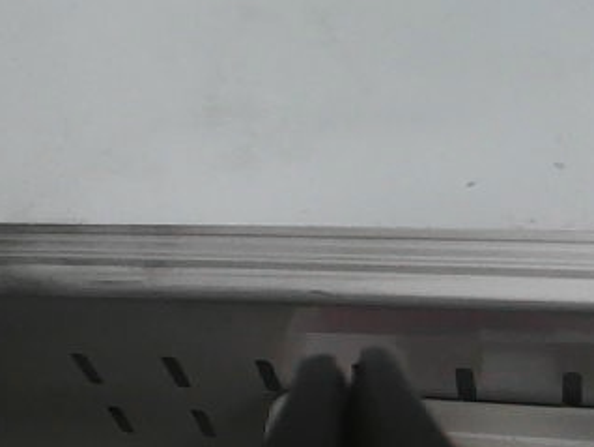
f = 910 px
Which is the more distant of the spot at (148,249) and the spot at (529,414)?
The spot at (529,414)
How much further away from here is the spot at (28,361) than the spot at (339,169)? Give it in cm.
About 15 cm
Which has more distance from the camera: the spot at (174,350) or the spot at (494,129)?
The spot at (174,350)
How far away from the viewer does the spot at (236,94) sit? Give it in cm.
About 24 cm
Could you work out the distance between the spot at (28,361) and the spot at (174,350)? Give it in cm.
About 7 cm
